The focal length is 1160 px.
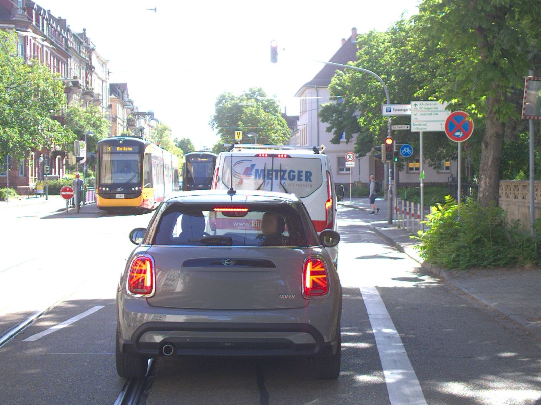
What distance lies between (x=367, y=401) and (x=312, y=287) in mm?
895

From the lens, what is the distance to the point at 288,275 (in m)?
8.37

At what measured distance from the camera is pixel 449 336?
1208 centimetres

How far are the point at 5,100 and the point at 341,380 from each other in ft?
241

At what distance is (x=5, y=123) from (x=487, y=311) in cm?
6683

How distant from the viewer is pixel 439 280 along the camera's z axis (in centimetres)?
1917

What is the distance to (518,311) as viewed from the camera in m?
14.2

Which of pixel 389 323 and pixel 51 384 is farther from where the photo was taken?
pixel 389 323

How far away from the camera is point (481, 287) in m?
17.7

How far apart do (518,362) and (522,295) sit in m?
5.96

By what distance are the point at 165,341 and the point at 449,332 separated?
4.78 metres

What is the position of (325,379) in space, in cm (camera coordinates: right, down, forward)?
(41, 132, 864)

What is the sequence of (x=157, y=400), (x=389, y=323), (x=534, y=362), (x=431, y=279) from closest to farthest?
(x=157, y=400) → (x=534, y=362) → (x=389, y=323) → (x=431, y=279)

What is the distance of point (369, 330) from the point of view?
12124 millimetres

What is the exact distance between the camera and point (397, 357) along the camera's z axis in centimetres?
1029

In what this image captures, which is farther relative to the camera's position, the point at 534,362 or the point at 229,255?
the point at 534,362

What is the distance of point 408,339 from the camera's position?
11.6 m

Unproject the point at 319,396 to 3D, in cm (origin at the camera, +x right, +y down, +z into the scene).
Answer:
(35, 137, 827)

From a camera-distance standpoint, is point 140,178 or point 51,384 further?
point 140,178

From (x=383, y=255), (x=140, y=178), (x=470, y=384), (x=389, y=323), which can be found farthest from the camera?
(x=140, y=178)

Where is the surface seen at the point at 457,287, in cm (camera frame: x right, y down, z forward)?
(295, 133, 1822)

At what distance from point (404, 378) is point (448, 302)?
6.42m

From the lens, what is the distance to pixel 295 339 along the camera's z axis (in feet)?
27.1
